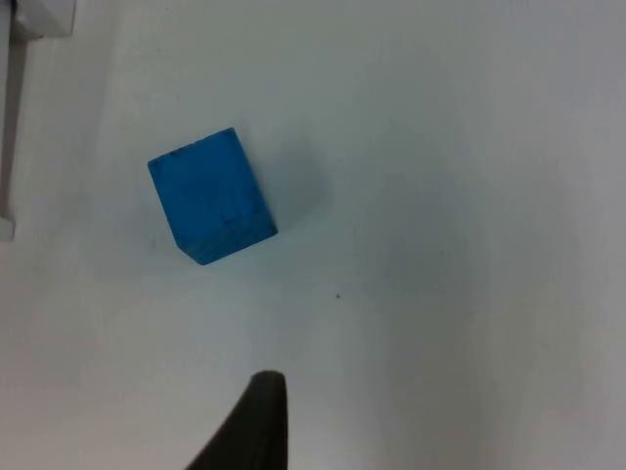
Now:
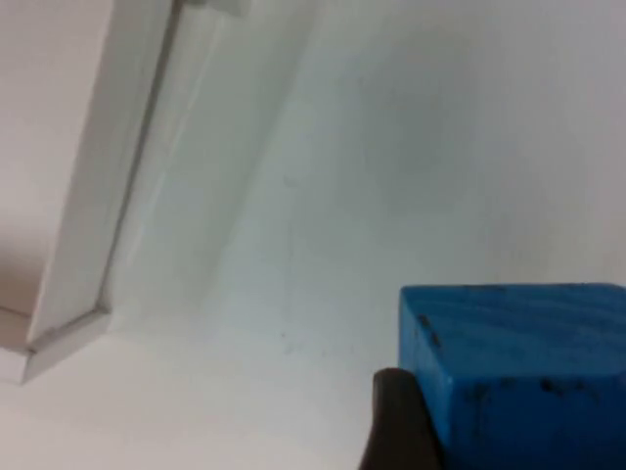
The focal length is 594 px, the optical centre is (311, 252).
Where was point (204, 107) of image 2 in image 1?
[51, 95]
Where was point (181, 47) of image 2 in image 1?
[27, 62]
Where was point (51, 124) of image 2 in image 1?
out of view
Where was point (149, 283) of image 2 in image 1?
[35, 228]
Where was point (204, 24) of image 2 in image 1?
[41, 43]
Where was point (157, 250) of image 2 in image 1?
[37, 203]
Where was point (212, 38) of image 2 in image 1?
[48, 49]
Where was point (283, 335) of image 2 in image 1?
[146, 235]
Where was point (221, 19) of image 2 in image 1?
[51, 35]
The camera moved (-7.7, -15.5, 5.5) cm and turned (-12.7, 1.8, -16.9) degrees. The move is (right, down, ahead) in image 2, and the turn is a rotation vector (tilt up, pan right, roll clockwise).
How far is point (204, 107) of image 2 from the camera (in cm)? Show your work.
Match in image 1: (51, 95)
Lens distortion: small
Without the rotation = (51, 95) rotated by (12.7, -1.8, 16.9) degrees = (85, -143)
Shift in y = -143 - 107 = -250 px
Pixels from centre = -143 - 252 = -395 px
Depth = (focal length × move down - pixels from centre × move ahead) / shift = (594 × (-15.5) - (-395) × 5.5) / (-250) = (-9207 - (-2172.5)) / (-250) = -7034.5 / (-250) = 28.1 cm
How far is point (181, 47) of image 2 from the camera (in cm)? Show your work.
Match in image 1: (27, 62)
Lens distortion: small
Without the rotation = (27, 62) rotated by (12.7, -1.8, 16.9) degrees = (66, -192)
Shift in y = -192 - 47 = -239 px
Pixels from centre = -192 - 252 = -444 px
Depth = (focal length × move down - pixels from centre × move ahead) / shift = (594 × (-15.5) - (-444) × 5.5) / (-239) = (-9207 - (-2442)) / (-239) = -6765 / (-239) = 28.3 cm
